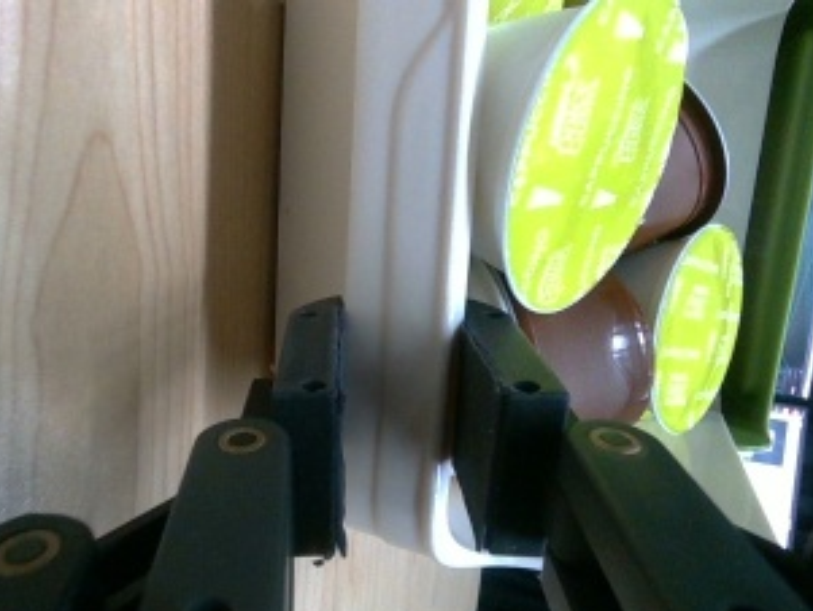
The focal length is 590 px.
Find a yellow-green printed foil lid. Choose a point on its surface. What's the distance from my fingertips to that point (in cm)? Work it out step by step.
Where the fingertips would meet: at (383, 358), depth: about 11.2 cm
Yellow-green printed foil lid: at (700, 304), depth: about 12.3 cm
Ahead = object depth - fingertip depth = 12.3 - 11.2 = 1.1 cm
Right of the fingertips: about 6.8 cm
Down from the fingertips: about -1.1 cm
Straight-line distance = sqrt(ahead^2 + right^2 + down^2) = sqrt(1.1^2 + 6.8^2 + (-1.1)^2) = 7.0 cm
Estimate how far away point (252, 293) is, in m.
0.139
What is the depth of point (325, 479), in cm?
7.5
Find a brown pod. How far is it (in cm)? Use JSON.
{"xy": [684, 220], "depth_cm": 11.9}
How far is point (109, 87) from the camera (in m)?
0.096
